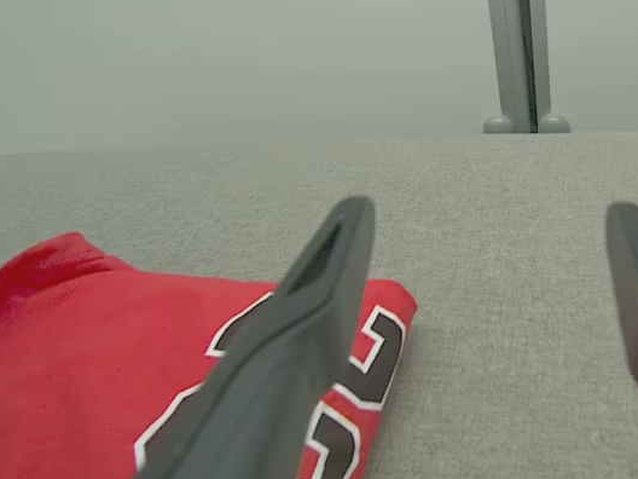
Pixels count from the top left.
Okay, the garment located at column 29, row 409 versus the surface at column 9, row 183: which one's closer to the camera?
The garment located at column 29, row 409.
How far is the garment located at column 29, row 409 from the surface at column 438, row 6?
57.0 cm.
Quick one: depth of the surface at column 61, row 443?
23.9 cm.
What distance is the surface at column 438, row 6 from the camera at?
65.6 cm.
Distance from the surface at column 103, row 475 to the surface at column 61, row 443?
2.4 cm.
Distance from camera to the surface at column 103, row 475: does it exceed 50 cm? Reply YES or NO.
NO.
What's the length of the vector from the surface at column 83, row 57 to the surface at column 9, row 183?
41.4 cm.
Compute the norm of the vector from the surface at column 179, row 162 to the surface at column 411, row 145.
19.4 cm.
